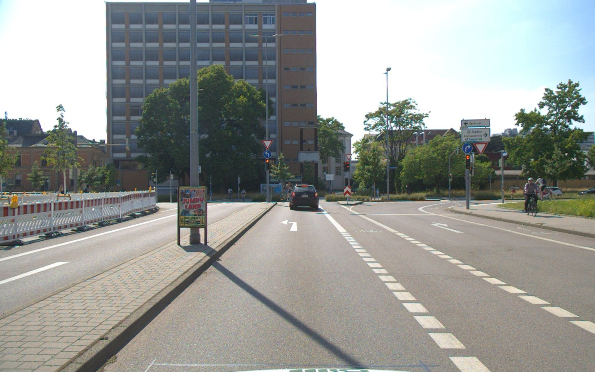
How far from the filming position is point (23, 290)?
23.5 ft

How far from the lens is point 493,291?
7430mm

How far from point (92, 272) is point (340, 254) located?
16.6 feet

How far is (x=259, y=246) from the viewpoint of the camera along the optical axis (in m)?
12.1

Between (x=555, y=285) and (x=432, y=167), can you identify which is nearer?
(x=555, y=285)

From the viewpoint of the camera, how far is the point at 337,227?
59.6ft

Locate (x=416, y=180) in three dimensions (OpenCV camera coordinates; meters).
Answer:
(17.96, -0.30, 78.69)

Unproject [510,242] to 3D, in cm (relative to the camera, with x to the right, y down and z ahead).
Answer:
(579, 157, 1392)

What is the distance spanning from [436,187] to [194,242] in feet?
209

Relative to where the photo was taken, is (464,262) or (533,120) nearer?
(464,262)

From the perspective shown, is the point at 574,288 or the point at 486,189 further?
the point at 486,189

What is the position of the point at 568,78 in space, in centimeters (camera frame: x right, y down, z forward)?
(3805, -1421, 7151)

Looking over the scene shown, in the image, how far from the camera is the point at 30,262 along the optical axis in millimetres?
10028

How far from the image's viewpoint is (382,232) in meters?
16.3

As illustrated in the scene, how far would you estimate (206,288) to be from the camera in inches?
286

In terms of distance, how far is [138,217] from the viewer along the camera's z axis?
80.4 ft

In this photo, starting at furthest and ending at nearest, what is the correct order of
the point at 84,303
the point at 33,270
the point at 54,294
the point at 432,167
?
1. the point at 432,167
2. the point at 33,270
3. the point at 54,294
4. the point at 84,303

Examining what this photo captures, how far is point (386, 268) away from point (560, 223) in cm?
1275

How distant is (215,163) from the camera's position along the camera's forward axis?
7495cm

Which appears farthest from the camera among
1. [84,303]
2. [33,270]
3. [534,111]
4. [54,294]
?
[534,111]

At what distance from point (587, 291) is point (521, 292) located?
1.08m

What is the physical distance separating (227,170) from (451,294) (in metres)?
69.9

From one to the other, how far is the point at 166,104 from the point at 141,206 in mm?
51119
